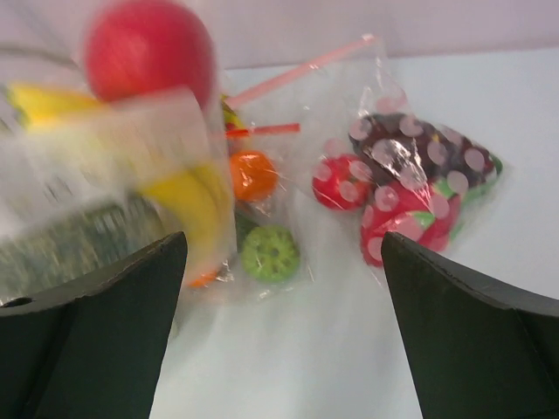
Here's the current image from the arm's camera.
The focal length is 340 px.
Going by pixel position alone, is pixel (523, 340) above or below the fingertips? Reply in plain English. In the photo, pixel (523, 340) is below the fingertips.
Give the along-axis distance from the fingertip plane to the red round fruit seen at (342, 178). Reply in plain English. Measured along the approach axis, the fingertips are short of the red round fruit seen at (342, 178) by 199 millimetres.
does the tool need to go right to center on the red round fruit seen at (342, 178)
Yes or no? Yes
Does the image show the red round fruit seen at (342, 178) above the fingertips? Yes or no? Yes.
